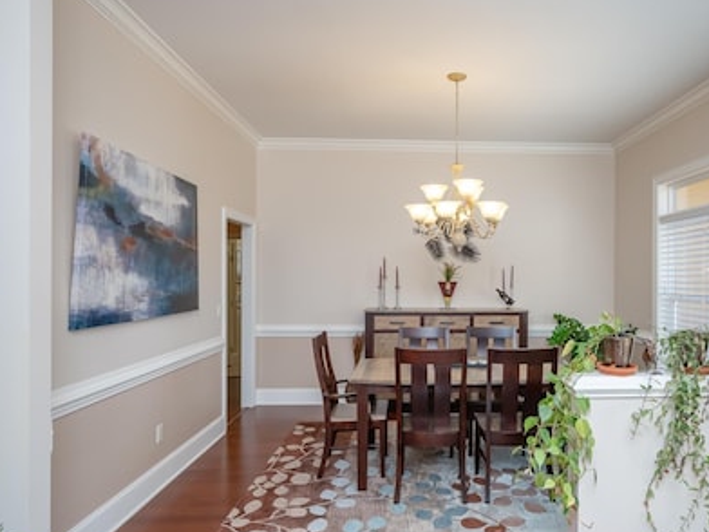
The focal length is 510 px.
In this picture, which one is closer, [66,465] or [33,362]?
[33,362]

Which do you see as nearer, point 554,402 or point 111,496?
point 554,402

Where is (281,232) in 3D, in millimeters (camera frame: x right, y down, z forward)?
(-720, -347, 5631)

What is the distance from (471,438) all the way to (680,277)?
7.66ft

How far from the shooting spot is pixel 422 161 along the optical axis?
215 inches

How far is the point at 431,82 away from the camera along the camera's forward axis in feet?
12.4

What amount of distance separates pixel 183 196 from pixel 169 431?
1601 mm

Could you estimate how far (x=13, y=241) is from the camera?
1849mm

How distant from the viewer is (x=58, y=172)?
8.57ft

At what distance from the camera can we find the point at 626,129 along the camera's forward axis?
4.72 meters

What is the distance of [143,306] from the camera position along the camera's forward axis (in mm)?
3270

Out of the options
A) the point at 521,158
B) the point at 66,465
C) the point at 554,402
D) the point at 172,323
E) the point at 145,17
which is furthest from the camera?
the point at 521,158

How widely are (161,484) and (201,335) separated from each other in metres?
1.11

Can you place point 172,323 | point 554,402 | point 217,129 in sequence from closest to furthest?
point 554,402 < point 172,323 < point 217,129

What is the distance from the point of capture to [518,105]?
4.20 m

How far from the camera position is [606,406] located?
5.68 feet

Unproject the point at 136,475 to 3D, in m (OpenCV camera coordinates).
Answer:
(-1.24, 1.24, 3.25)

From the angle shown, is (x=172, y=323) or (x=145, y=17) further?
(x=172, y=323)

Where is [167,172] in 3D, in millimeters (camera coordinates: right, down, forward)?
(-1171, -599, 3587)

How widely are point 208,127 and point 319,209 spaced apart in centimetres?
155

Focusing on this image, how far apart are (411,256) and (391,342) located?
99 centimetres

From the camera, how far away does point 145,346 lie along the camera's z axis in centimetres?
335

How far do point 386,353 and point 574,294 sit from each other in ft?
7.12
